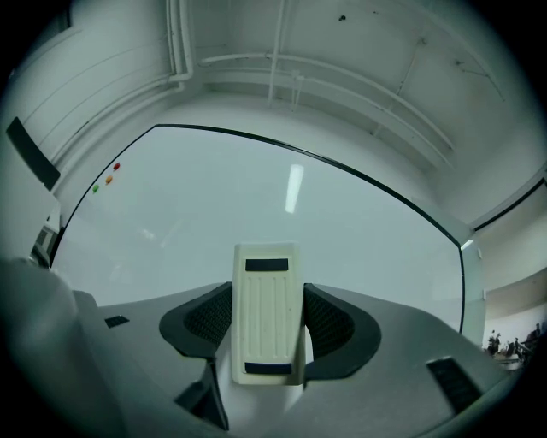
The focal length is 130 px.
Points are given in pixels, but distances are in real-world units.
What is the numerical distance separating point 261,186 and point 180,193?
14.2 centimetres

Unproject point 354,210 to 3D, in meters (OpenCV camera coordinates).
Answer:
(0.134, -0.015, 0.192)

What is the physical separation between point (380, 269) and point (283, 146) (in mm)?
290

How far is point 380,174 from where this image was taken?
0.92 metres

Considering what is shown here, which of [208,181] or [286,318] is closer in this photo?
[286,318]

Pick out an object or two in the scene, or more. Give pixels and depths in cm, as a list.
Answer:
- eraser [267,312]: 7.5 cm
- board [281,214]: 18.2 cm

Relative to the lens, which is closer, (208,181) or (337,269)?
(337,269)

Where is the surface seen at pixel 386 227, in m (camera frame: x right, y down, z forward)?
(0.196, 0.014, 0.180)

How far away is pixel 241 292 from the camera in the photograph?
0.08 meters

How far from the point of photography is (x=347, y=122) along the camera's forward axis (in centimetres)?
132.3

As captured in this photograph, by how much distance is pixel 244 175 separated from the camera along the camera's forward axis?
21.5 cm

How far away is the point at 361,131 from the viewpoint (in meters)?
1.28

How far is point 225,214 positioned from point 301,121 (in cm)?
140.6

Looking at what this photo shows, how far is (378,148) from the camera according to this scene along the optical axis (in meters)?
1.17

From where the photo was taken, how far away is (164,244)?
0.499ft

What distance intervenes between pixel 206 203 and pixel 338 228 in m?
0.20

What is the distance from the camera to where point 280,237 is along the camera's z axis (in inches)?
6.53

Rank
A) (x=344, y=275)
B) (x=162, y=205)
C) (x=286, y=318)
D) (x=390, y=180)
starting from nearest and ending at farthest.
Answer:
(x=286, y=318)
(x=344, y=275)
(x=162, y=205)
(x=390, y=180)
